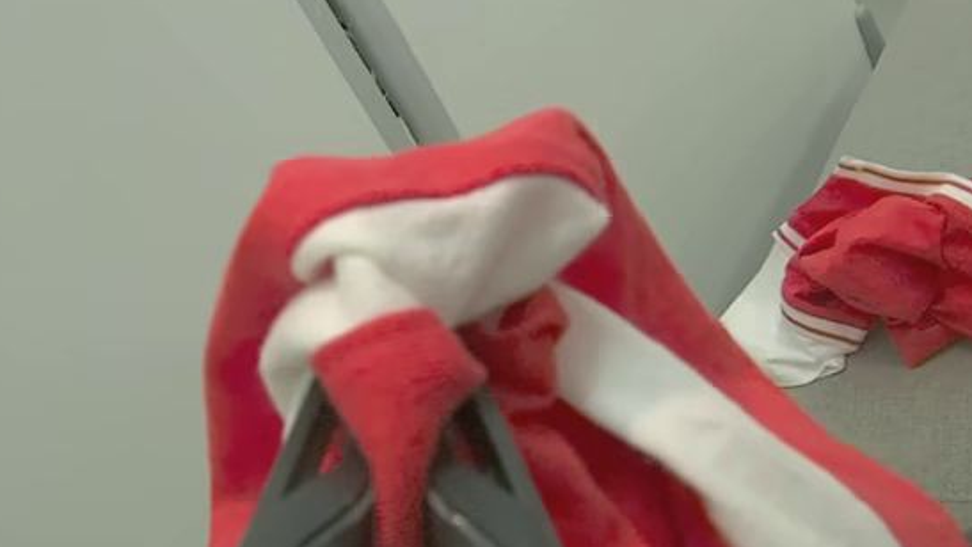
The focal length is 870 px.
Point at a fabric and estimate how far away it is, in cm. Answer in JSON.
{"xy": [919, 253], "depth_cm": 49.5}
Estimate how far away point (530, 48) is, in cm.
89.4
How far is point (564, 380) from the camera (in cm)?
10.8
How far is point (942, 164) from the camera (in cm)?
67.7
